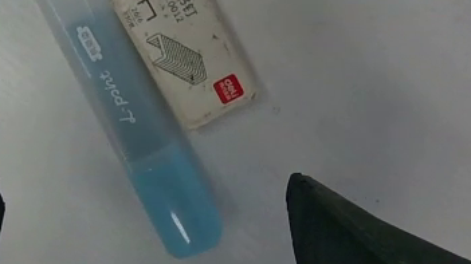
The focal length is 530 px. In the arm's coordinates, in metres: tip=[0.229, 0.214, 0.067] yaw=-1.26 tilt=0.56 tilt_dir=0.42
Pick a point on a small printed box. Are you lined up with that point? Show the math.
Small printed box: at (171, 14)
Where the gripper would land: (155, 133)
Offset right in the image ≈ 0.004 m
Offset up in the image ≈ 0.043 m
Image right, in the arm's axes = (cos(yaw), sin(yaw)) = (cos(-1.26), sin(-1.26)) = (0.306, -0.952)
Image up, in the arm's axes = (-sin(yaw), cos(yaw)) = (0.952, 0.306)
Move = offset right × image right + offset up × image up = 0.004 × (0.306, -0.952) + 0.043 × (0.952, 0.306) = (0.042, 0.009) m
Goal = tip + move = (0.229, 0.214) + (0.042, 0.009) = (0.271, 0.223) m
Length of the move = √(0.042² + 0.009²) = 0.043 m
Lined up (within 0.02 m)? 0.043 ≥ 0.02, so no
